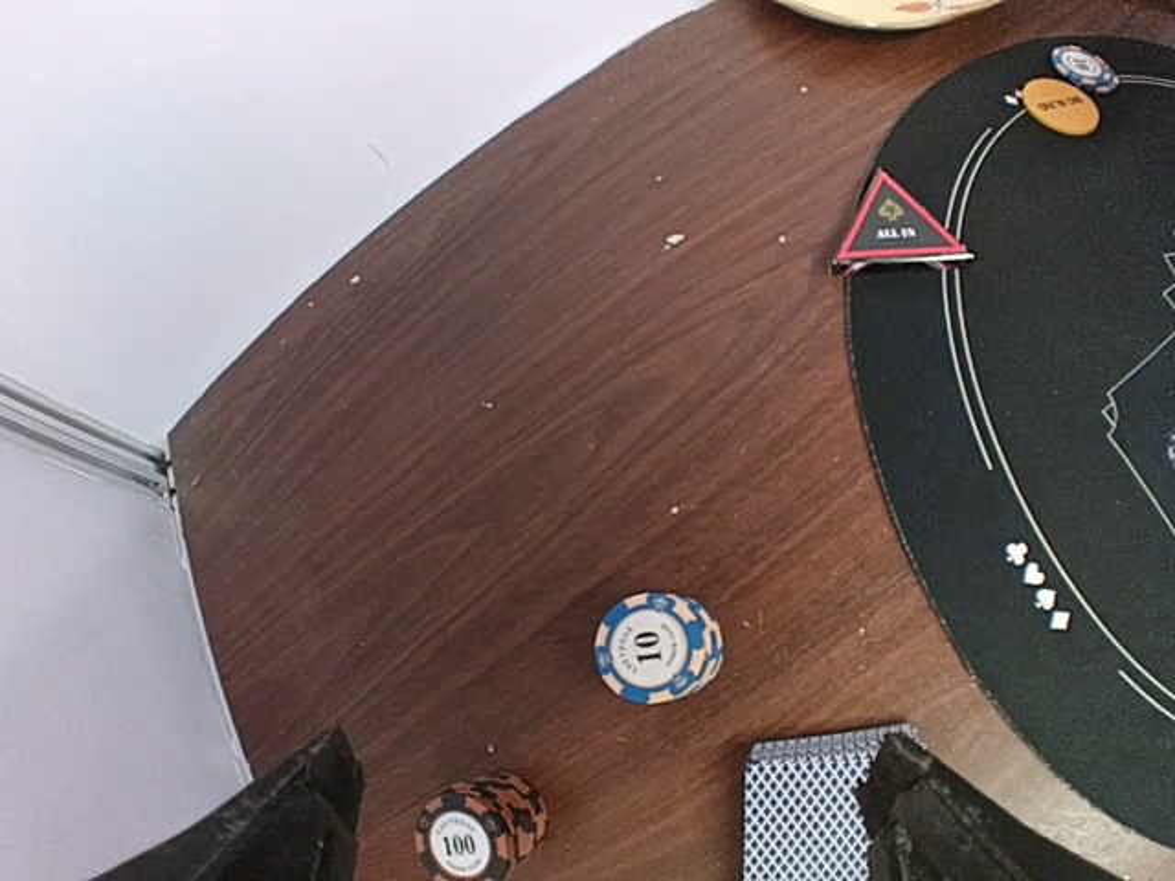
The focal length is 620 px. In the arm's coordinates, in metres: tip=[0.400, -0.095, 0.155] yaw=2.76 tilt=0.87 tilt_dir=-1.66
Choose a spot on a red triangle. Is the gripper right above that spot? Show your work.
Red triangle: at (924, 228)
Going straight down, the gripper lands at: (729, 734)
Error right in the picture: about 0.111 m
Error up in the picture: about 0.206 m
Picture right, in the arm's axes = (cos(yaw), sin(yaw)) = (cos(2.76), sin(2.76)) = (-0.928, 0.372)
Picture up, in the arm's axes = (-sin(yaw), cos(yaw)) = (-0.372, -0.928)
Move = error right * picture right + error up * picture up = 0.111 * (-0.928, 0.372) + 0.206 * (-0.372, -0.928) = (-0.180, -0.150) m
Goal = tip + move = (0.400, -0.095) + (-0.180, -0.150) = (0.220, -0.245) m
Length of the move = sqrt((-0.180)^2 + (-0.150)^2) = 0.234 m
Lined up (within 0.02 m)? 0.234 >= 0.02, so no
